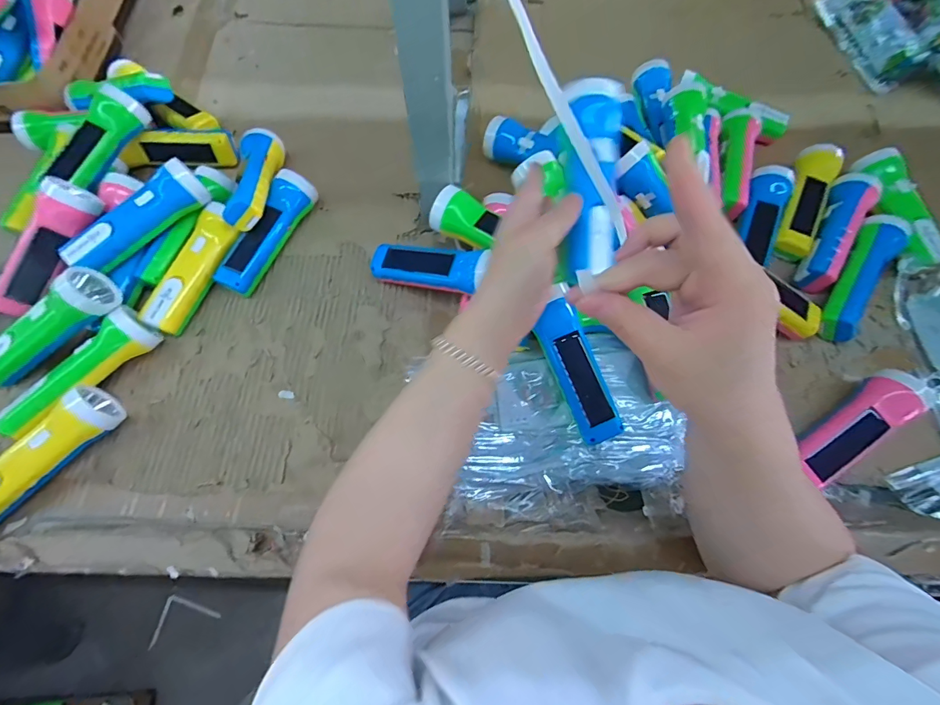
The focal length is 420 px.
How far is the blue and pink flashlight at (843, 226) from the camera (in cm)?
51.4
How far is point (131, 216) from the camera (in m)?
0.448
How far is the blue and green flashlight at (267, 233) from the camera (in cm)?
52.3
